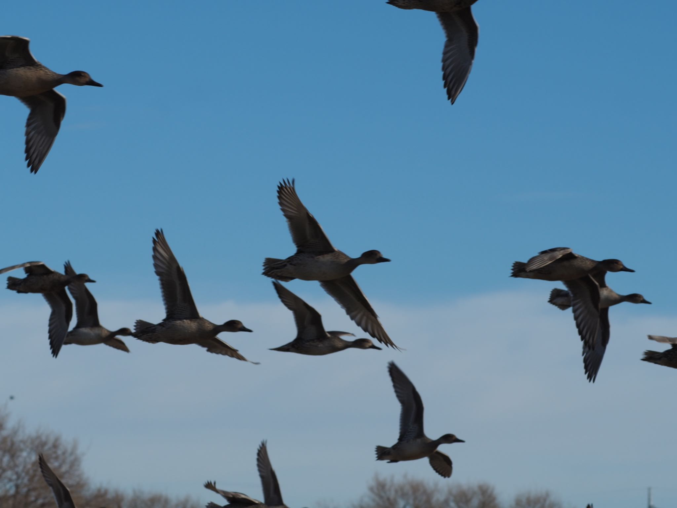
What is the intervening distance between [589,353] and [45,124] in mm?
9929

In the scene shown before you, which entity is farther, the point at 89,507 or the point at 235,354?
the point at 89,507

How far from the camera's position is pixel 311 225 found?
15.1 m

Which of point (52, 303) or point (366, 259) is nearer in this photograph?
point (366, 259)

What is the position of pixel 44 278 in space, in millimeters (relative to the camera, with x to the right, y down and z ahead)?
(-5252, 439, 18109)

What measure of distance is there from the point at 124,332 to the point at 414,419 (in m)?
6.57

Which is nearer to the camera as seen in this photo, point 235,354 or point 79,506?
point 235,354

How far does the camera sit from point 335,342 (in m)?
18.9

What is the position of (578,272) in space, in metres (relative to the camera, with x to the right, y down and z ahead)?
(3.98, 0.30, 16.78)

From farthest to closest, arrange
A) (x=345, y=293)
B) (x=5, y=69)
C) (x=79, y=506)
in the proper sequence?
(x=79, y=506) → (x=345, y=293) → (x=5, y=69)

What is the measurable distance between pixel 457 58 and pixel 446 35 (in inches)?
16.3

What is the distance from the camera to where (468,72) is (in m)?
14.9

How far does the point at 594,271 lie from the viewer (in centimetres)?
1747

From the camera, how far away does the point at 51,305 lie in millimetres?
19016

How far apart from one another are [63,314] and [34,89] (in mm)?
5725

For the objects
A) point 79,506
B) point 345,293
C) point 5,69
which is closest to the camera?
point 5,69

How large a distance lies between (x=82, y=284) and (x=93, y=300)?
42 centimetres

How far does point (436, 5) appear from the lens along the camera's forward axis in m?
14.6

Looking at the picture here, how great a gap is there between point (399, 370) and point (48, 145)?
26.0ft

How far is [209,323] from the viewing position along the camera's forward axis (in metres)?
15.6

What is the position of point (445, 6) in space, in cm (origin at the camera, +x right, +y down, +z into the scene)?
(154, -358, 1468)

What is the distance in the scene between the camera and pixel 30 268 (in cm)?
1823

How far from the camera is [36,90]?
1453 centimetres
